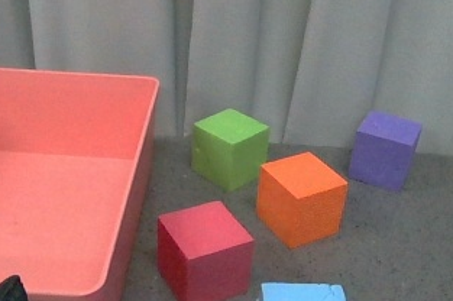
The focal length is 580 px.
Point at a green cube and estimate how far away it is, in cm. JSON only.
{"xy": [230, 141], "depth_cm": 61.1}
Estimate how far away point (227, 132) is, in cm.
62.7
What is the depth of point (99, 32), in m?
0.67
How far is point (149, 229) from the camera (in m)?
0.57
